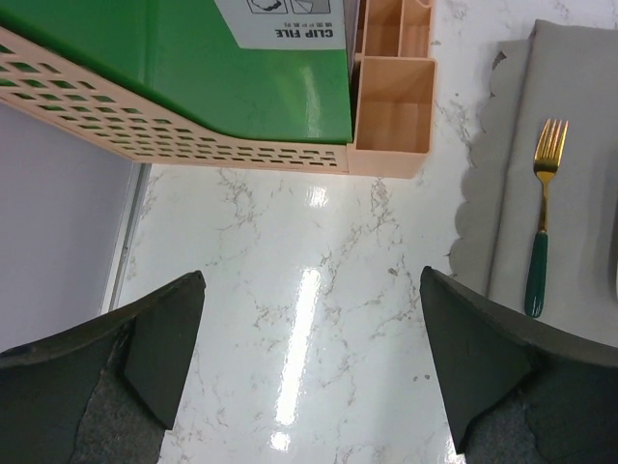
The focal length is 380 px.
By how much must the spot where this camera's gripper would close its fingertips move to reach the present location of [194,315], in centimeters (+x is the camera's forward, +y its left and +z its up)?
(-1.1, 4.2, -1.1)

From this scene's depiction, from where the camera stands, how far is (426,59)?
314 millimetres

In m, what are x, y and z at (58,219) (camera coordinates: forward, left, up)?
(0.376, 0.257, 0.014)

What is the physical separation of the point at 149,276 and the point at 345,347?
0.752ft

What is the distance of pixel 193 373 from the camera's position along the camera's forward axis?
408mm

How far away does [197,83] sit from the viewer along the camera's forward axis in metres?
0.23

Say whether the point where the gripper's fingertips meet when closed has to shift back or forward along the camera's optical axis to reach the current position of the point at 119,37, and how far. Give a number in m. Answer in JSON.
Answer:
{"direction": "forward", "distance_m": 0.038}

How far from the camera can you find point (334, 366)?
391 millimetres

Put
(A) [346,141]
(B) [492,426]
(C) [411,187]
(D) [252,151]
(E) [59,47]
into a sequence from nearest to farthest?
1. (B) [492,426]
2. (E) [59,47]
3. (A) [346,141]
4. (D) [252,151]
5. (C) [411,187]

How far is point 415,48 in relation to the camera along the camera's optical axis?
391 mm

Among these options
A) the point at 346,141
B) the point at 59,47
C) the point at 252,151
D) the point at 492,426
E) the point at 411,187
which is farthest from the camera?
the point at 411,187

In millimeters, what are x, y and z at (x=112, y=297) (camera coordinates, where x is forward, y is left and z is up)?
(431, 231, -73)

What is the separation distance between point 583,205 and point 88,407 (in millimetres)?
428

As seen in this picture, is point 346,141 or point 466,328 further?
point 346,141

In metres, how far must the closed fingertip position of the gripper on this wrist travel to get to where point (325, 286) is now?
0.25

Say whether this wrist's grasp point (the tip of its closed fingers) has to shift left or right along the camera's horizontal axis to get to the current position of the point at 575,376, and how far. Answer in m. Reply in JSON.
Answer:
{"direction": "right", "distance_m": 0.044}

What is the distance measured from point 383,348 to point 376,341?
0.034ft

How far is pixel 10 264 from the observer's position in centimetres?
33.4

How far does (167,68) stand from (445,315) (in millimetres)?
197

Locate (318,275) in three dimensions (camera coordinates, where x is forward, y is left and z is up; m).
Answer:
(0.400, -0.004, -0.045)

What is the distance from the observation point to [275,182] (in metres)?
0.41

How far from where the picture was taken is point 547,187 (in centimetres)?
37.1

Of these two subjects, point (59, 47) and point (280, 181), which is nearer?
point (59, 47)

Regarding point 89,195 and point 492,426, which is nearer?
point 492,426

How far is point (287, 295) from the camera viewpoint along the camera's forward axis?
0.40 metres

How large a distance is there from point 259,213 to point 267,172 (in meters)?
0.04

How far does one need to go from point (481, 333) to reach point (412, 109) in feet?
1.13
